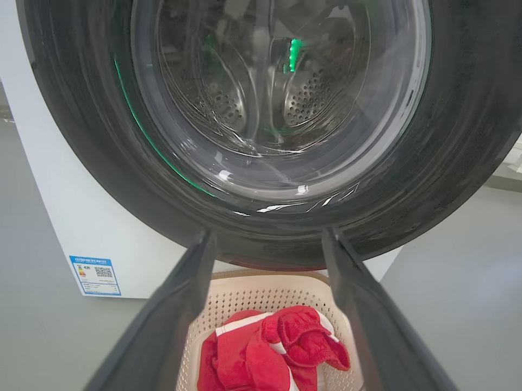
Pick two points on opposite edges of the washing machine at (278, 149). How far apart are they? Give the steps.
Physical size ≈ 51.9 cm
Edge pixels: (24, 149), (509, 149)
Size in pixels = 509 - 24 = 485 px
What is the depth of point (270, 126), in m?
0.357
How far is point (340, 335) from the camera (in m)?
0.416
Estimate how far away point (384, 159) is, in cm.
31.9
